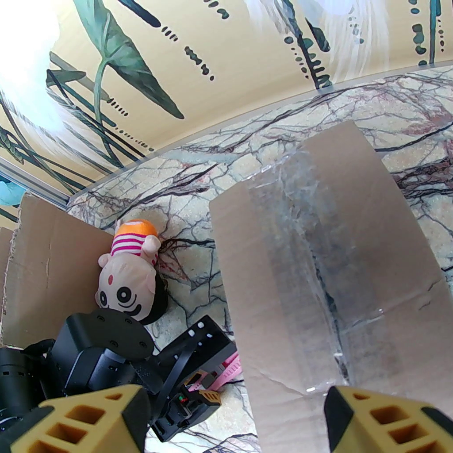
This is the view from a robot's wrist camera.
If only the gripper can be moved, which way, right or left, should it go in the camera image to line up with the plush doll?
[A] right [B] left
B
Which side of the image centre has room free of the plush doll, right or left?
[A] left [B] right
B
